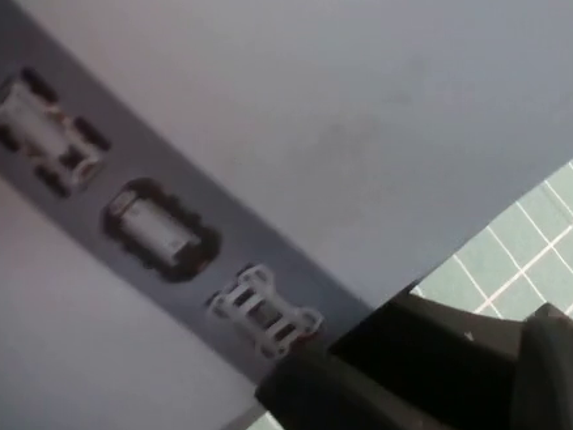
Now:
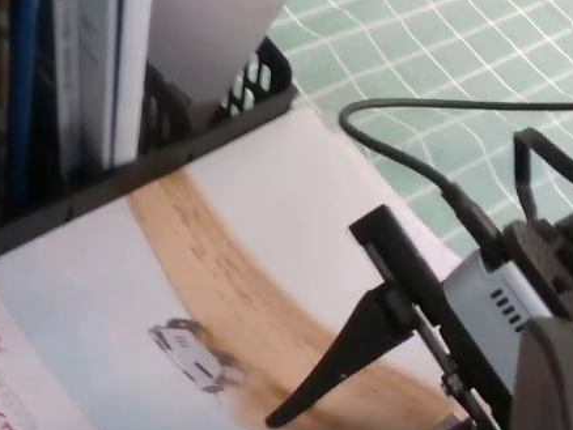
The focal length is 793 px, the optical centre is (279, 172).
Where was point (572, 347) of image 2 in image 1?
on the gripper
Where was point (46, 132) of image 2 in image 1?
out of view
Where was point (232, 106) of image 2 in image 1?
out of view
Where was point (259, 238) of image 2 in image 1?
out of view
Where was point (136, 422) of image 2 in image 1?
out of view
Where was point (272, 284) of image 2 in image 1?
out of view
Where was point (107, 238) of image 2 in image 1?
out of view
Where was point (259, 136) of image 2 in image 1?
out of view
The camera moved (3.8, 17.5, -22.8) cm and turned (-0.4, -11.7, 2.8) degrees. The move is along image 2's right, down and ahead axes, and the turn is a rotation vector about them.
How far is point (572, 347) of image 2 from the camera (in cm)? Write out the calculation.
In image 1: it moves with the camera, so can't triangulate
Depth by eye ≈ 10.1 cm
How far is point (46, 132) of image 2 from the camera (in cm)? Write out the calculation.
In image 1: out of view, so can't triangulate
Depth by eye ≈ 41.3 cm
